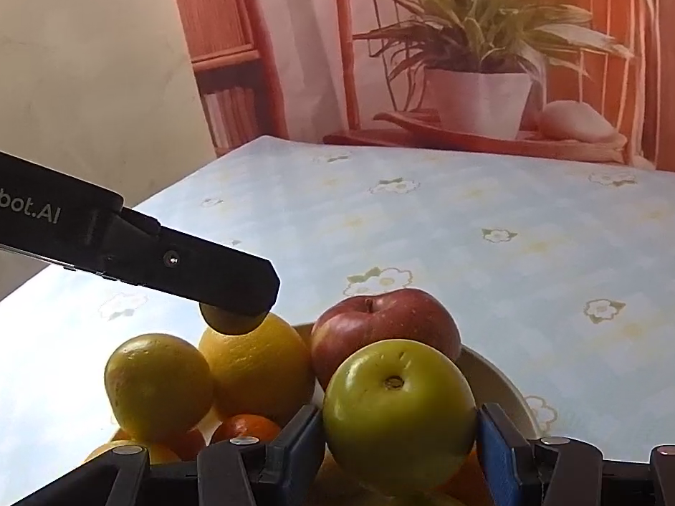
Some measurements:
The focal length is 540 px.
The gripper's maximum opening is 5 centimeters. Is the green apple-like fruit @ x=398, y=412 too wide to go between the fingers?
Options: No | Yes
No
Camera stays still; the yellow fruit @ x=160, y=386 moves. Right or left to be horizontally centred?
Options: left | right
right
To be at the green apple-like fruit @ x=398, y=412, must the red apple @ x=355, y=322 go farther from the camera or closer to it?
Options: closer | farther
closer
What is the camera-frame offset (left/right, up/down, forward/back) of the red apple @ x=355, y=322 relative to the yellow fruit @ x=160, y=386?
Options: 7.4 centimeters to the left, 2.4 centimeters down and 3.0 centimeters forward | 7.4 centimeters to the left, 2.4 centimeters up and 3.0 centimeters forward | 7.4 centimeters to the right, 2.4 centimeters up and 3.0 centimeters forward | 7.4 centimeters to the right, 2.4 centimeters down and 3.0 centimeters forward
7.4 centimeters to the right, 2.4 centimeters up and 3.0 centimeters forward
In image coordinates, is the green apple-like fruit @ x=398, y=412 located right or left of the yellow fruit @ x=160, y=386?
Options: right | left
right
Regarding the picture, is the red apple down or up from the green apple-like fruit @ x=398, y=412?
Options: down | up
up
